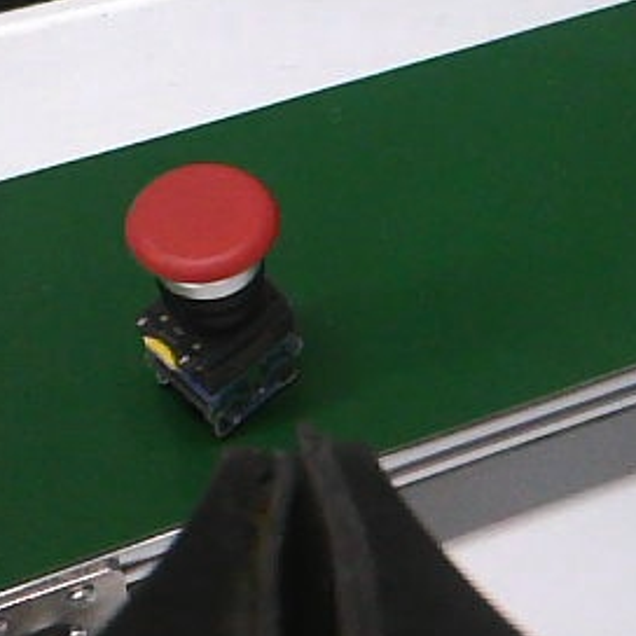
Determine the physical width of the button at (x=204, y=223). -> That'd be about 3.8 centimeters.
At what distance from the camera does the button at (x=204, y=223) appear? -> Maybe 28.2 centimeters.
